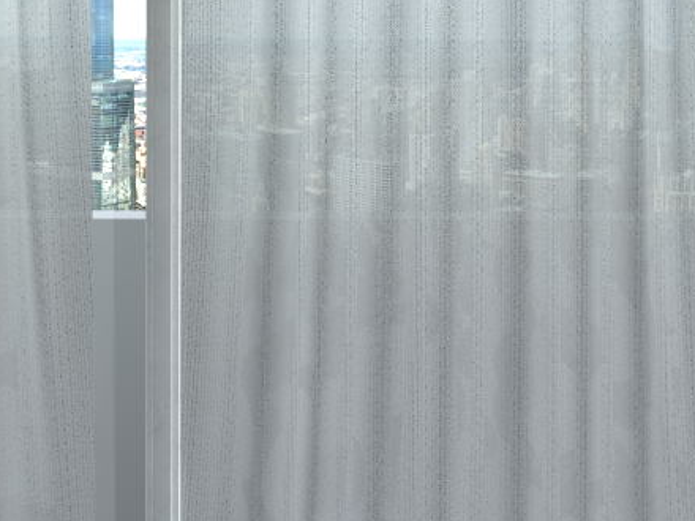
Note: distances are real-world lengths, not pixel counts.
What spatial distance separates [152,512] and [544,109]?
1162 mm

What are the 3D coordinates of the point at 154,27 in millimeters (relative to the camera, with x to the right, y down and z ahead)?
(-398, -480, 2863)

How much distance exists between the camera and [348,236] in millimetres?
2820

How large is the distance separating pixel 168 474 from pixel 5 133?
778 millimetres

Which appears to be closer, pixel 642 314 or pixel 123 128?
pixel 642 314

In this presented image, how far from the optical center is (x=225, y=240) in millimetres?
2807

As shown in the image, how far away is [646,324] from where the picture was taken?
275 cm

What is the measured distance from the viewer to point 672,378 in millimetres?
2819

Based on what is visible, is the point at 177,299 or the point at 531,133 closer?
the point at 531,133

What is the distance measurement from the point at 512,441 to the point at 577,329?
0.26 m

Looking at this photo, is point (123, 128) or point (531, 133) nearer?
point (531, 133)

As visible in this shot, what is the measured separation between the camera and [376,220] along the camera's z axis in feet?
9.02

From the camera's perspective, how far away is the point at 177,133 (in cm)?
289

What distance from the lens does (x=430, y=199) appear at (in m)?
2.78

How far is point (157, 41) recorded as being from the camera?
2864 millimetres

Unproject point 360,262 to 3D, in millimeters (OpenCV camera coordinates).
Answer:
(28, 3, 2811)

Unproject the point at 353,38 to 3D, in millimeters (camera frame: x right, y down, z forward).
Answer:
(11, -445, 2773)

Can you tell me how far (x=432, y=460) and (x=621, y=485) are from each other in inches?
15.2

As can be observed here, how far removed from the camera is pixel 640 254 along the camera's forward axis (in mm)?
2725

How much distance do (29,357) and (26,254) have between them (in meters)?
0.21

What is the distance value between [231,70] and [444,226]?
525 millimetres
